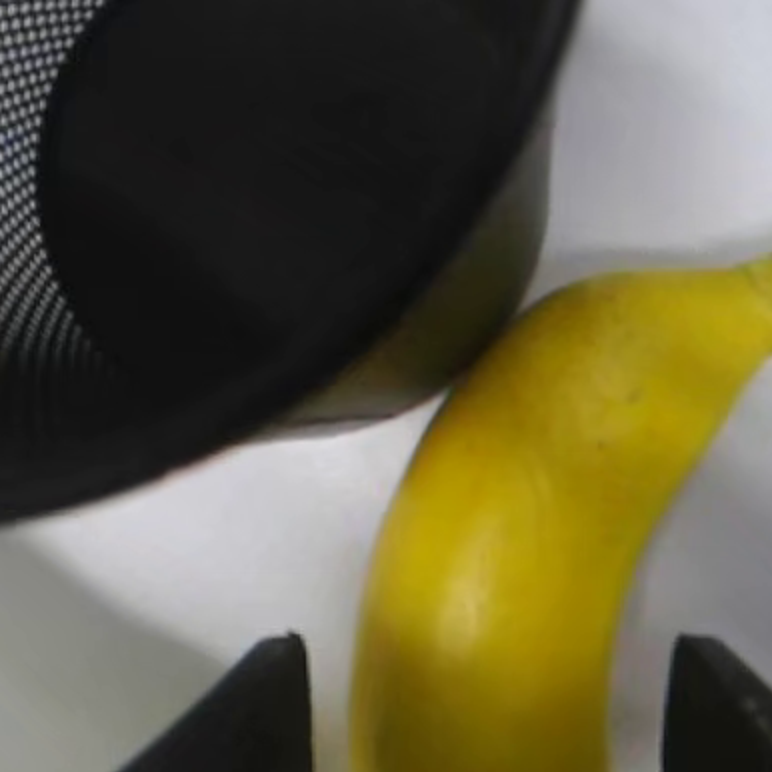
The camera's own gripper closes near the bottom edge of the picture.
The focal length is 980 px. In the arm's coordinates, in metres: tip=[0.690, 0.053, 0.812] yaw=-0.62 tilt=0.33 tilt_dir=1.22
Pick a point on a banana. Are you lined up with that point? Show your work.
Banana: at (527, 561)
Spot straight below the gripper: (487, 731)
Gap right in the image ≈ 0.004 m
Gap up in the image ≈ 0.020 m
Image right, in the arm's axes = (cos(yaw), sin(yaw)) = (cos(-0.62), sin(-0.62)) = (0.814, -0.581)
Image up, in the arm's axes = (-sin(yaw), cos(yaw)) = (0.581, 0.814)
Move = gap right · image right + gap up · image up = 0.004 · (0.814, -0.581) + 0.020 · (0.581, 0.814) = (0.015, 0.014) m
New position = tip + move = (0.690, 0.053) + (0.015, 0.014) = (0.705, 0.067) m
Length of the move = √(0.015² + 0.014²) = 0.021 m
Lined up (within 0.02 m)? 0.021 ≥ 0.02, so no
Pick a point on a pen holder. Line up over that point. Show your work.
Pen holder: at (127, 219)
Spot straight below the gripper: (487, 731)
Gap right in the image ≈ -0.058 m
Gap up in the image ≈ 0.067 m
Image right, in the arm's axes = (cos(yaw), sin(yaw)) = (cos(-0.62), sin(-0.62)) = (0.814, -0.581)
Image up, in the arm's axes = (-sin(yaw), cos(yaw)) = (0.581, 0.814)
Move = gap right · image right + gap up · image up = -0.058 · (0.814, -0.581) + 0.067 · (0.581, 0.814) = (-0.008, 0.088) m
New position = tip + move = (0.690, 0.053) + (-0.008, 0.088) = (0.682, 0.141) m
Length of the move = √((-0.008)² + 0.088²) = 0.088 m
Lined up before the move (within 0.02 m)? 0.088 ≥ 0.02, so no
